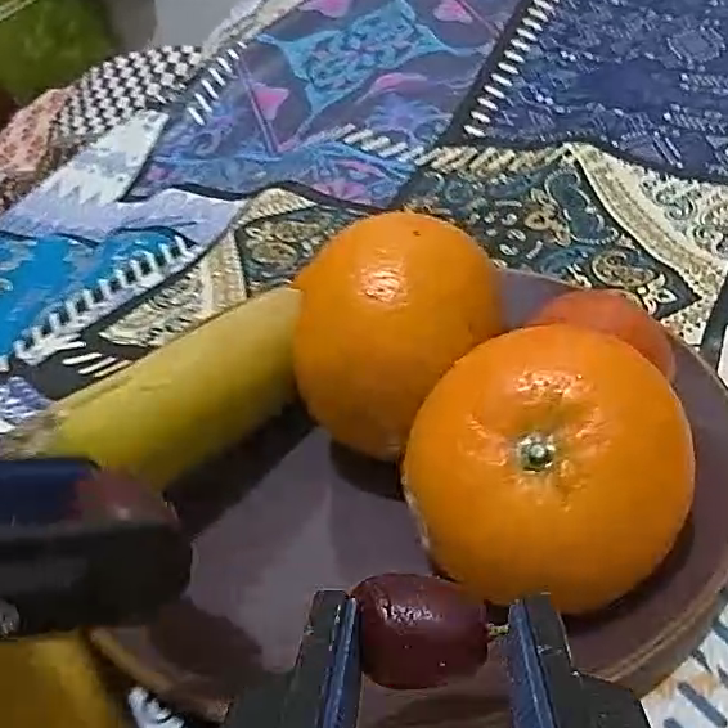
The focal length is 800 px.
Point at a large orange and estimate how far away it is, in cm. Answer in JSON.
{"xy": [551, 466], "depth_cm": 15.6}
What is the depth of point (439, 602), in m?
0.13
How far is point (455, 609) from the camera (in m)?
0.13
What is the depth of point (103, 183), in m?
0.45
